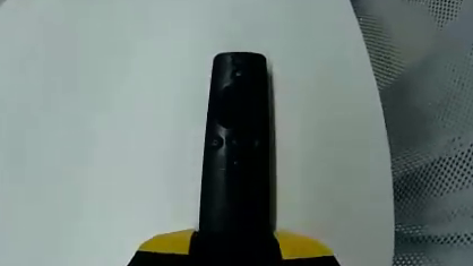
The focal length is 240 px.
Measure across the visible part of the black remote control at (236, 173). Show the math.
Actual span ≈ 3.7 cm
Edges: (202, 170), (271, 178)
Span in pixels = √((271 − 202)² + (178 − 170)²) = 69 px
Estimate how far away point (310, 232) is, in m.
0.12
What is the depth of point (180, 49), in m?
0.18
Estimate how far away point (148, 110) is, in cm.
16.1
